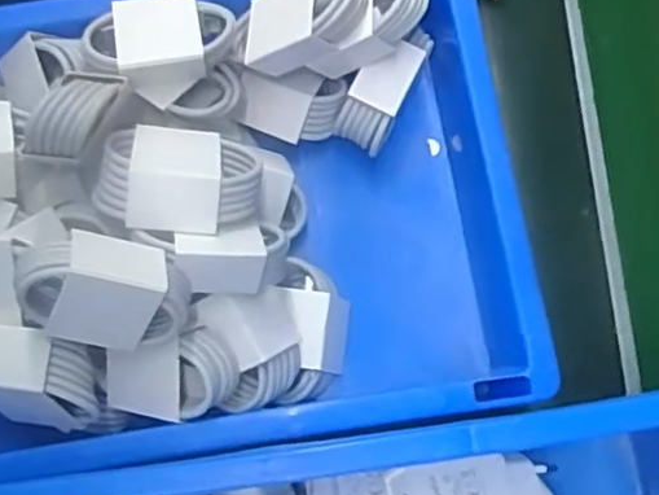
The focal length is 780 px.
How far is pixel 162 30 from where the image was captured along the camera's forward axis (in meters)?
0.328

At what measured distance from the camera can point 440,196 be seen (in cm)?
39.8

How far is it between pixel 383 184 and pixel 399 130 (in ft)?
0.095

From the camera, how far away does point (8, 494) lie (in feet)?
0.938

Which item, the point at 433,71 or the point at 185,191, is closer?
the point at 185,191

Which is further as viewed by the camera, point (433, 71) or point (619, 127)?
point (619, 127)

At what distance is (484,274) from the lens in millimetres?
389

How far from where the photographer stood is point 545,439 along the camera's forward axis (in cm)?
28.9

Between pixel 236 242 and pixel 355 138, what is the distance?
0.310 ft

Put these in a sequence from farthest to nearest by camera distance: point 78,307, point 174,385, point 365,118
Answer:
1. point 365,118
2. point 174,385
3. point 78,307

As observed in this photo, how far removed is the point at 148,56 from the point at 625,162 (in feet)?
0.933

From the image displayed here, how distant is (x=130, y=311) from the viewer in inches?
11.46

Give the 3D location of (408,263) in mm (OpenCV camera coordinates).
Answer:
(39, 8, 392)

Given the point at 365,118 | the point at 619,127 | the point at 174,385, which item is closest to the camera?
the point at 174,385

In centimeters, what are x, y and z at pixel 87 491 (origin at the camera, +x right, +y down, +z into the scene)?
(-8.9, 9.0, 28.6)

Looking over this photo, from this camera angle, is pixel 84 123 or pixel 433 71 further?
pixel 433 71

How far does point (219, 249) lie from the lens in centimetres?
30.7

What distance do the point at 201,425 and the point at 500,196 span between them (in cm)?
16.0

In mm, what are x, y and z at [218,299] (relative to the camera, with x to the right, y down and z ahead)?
(-47, 22, 331)

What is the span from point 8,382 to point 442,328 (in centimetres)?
19.8

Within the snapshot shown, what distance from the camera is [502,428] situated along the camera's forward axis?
0.292 meters

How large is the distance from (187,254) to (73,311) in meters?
0.048

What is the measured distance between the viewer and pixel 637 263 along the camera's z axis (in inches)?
17.71
